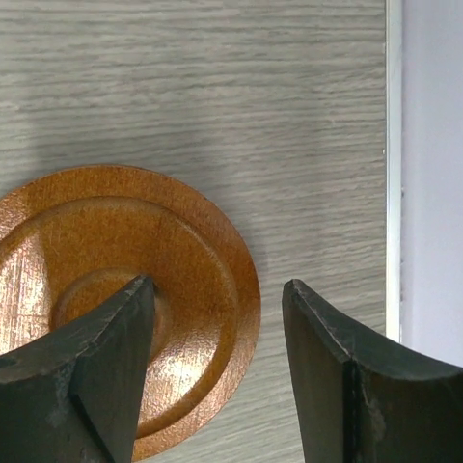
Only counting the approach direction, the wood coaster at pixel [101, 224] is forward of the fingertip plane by 0.4 in.
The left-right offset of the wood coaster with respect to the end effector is 1.5 in to the left.
